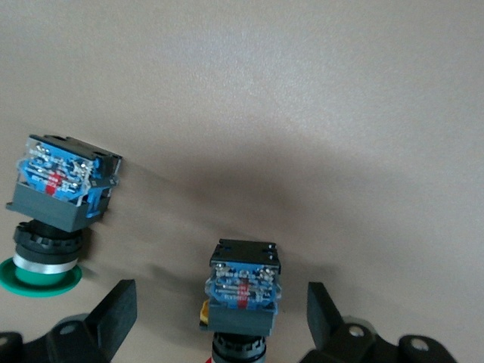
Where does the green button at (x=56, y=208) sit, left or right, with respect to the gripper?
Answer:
Left
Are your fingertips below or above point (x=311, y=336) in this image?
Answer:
Above
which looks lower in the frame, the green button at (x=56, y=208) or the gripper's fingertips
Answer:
The gripper's fingertips
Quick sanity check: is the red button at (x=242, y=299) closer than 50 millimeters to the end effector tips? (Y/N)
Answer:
Y
